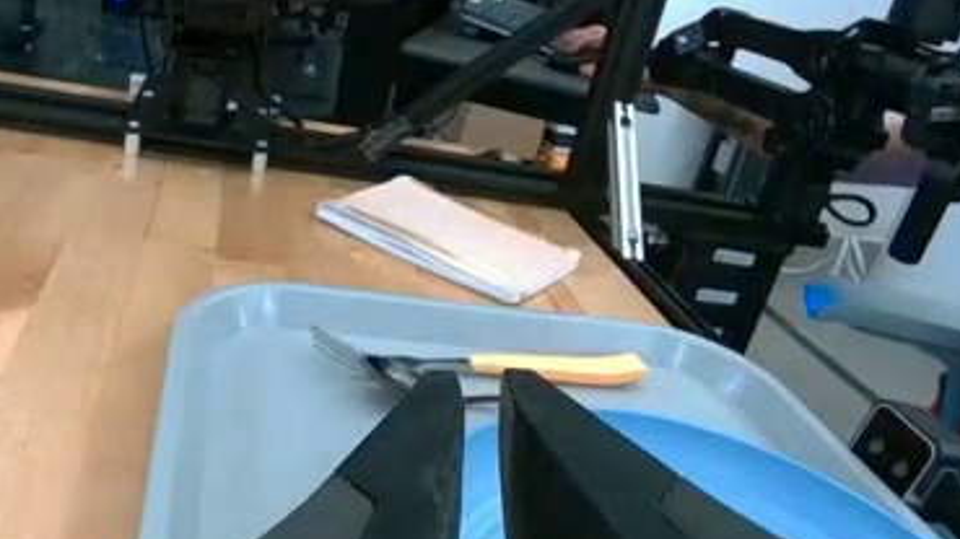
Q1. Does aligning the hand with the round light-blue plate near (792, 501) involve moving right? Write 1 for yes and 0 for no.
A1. 1

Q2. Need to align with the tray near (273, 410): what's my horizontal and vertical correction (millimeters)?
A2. 76 mm to the left / 164 mm down

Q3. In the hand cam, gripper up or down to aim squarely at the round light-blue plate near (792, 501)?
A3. down

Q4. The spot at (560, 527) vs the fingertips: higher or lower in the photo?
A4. lower

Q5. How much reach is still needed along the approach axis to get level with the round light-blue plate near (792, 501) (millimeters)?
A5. 249 mm

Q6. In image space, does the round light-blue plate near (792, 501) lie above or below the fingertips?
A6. below

